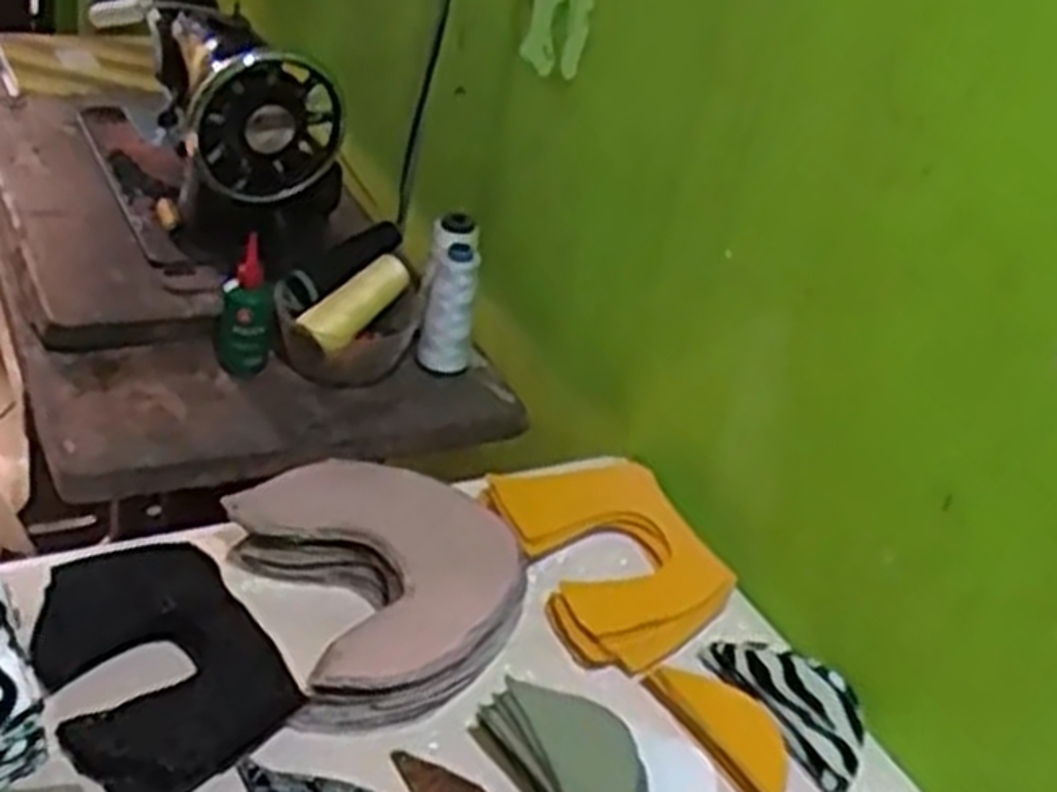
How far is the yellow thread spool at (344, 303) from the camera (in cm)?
106.1
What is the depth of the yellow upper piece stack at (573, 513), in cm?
87.7
